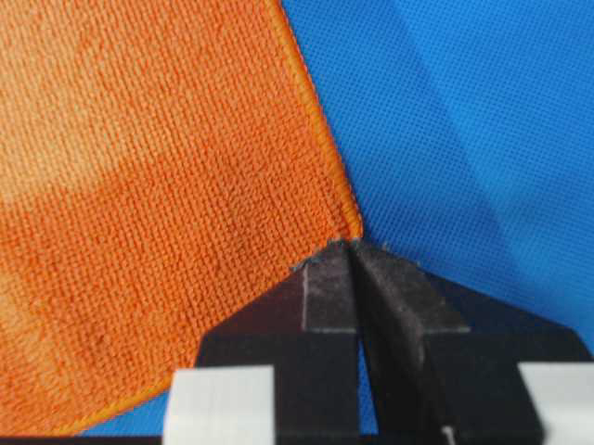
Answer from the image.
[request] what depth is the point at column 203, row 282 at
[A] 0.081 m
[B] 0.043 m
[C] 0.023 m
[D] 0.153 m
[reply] D
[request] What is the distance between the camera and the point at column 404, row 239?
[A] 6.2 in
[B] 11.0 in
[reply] A
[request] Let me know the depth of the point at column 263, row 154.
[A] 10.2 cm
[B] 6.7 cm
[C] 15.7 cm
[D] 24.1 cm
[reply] C
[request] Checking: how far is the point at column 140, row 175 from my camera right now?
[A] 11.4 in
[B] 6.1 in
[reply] B
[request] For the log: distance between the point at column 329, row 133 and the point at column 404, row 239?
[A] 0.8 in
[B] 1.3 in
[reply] B
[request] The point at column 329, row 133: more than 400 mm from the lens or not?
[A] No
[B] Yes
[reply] A
